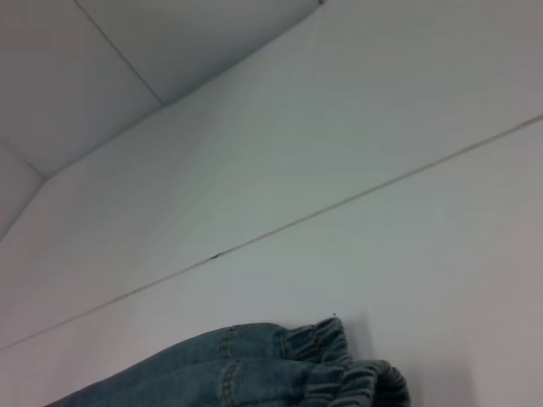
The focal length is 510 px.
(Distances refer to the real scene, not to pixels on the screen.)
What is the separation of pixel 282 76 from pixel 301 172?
0.306 meters

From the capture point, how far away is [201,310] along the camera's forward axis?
1.529 feet

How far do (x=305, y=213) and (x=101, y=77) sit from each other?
2.512ft

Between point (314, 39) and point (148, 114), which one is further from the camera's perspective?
point (148, 114)

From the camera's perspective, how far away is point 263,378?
0.953 ft

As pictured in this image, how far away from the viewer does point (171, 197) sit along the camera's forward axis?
27.91 inches

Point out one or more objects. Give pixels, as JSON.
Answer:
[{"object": "elastic waist", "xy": [339, 365]}]

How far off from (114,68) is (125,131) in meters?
0.151

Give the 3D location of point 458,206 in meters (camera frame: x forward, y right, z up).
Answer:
(0.367, 0.129, -0.001)

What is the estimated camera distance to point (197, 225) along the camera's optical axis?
1.964 ft

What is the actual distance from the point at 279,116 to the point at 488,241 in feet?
1.340

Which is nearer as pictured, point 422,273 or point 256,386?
point 256,386

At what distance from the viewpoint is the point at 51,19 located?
3.302ft

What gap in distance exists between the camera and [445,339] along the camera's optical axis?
296 millimetres

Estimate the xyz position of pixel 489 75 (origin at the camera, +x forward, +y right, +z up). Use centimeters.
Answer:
(46.3, 19.1, 11.6)

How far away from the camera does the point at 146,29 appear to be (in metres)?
1.003

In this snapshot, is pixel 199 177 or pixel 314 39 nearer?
pixel 199 177

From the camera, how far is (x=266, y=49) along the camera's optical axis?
0.969 metres
